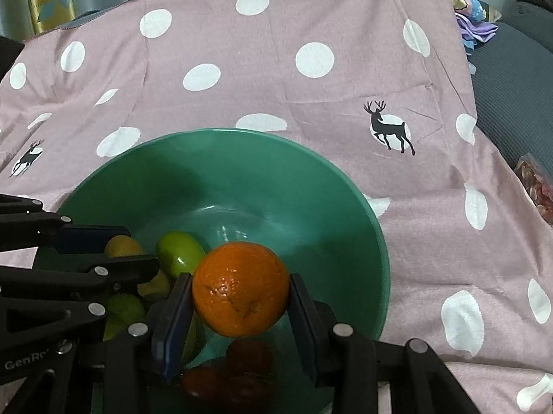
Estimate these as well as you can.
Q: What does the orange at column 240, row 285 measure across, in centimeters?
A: 3.9 centimeters.
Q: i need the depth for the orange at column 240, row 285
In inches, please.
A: 3.8 inches.
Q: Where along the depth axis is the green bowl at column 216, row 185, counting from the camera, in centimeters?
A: 21.7 centimeters.
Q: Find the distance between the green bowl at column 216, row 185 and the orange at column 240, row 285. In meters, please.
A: 0.133 meters.
